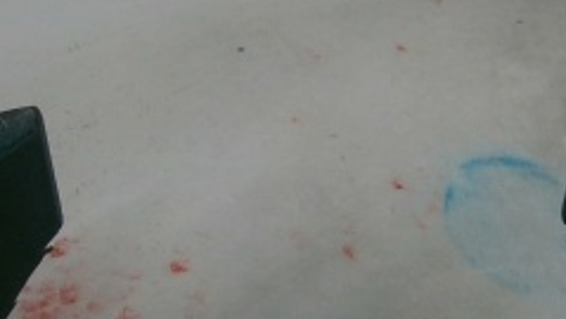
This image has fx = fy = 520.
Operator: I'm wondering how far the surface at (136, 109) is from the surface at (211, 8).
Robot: 6.8cm
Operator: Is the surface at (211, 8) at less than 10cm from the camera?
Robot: No
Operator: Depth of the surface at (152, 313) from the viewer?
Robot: 12.8cm
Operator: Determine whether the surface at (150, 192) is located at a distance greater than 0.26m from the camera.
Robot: No
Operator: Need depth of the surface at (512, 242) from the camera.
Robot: 14.6cm
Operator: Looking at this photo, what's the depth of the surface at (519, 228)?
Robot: 15.0cm
